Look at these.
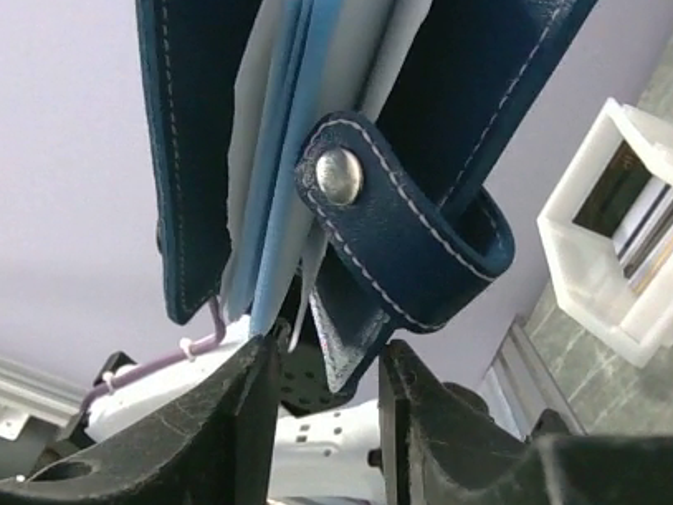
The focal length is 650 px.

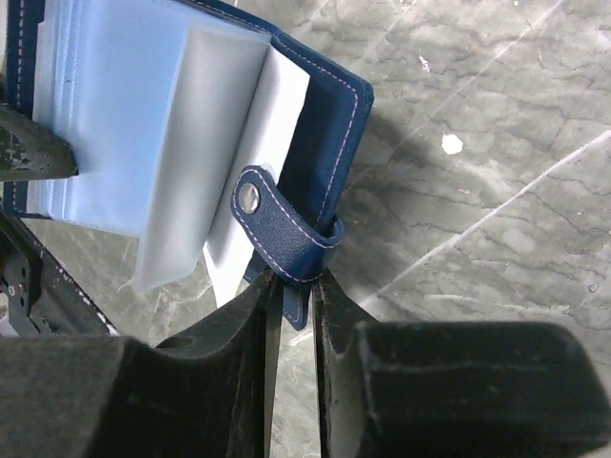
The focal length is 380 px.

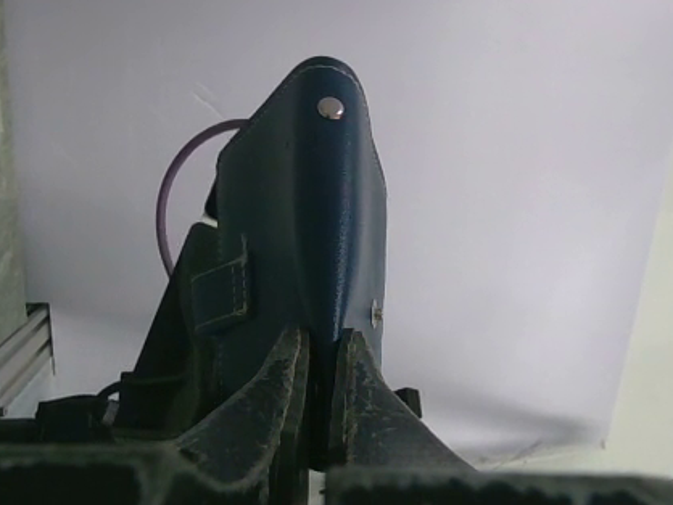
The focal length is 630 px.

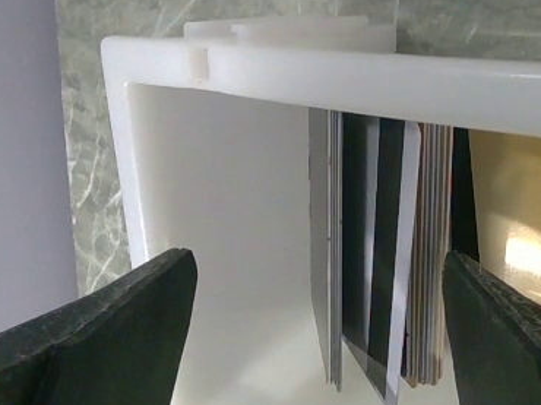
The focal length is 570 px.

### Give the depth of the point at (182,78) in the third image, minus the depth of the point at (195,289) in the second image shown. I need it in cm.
52.9 centimetres.

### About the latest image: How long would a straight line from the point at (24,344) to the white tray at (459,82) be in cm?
~7.8 centimetres.

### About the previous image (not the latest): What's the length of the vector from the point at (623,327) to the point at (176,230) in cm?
~68.5 centimetres.

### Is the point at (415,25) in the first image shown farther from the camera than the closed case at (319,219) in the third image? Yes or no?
No.

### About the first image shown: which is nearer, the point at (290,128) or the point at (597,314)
The point at (290,128).

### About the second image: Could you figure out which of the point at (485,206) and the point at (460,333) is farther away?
The point at (485,206).

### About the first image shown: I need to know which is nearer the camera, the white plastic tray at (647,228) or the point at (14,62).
The white plastic tray at (647,228).

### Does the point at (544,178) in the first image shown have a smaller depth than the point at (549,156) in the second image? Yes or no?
No.

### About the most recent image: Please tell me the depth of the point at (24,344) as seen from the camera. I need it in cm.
~9.0 centimetres.

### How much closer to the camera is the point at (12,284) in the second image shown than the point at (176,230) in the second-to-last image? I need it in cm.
44.1 centimetres.

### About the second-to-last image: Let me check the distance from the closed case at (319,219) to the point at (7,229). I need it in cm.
~61.6 centimetres.

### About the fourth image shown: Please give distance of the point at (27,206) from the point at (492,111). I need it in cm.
~30.7 centimetres.

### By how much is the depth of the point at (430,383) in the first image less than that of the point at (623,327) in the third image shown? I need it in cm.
85.4 centimetres.

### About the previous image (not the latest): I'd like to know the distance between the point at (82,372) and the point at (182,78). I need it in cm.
~38.9 centimetres.

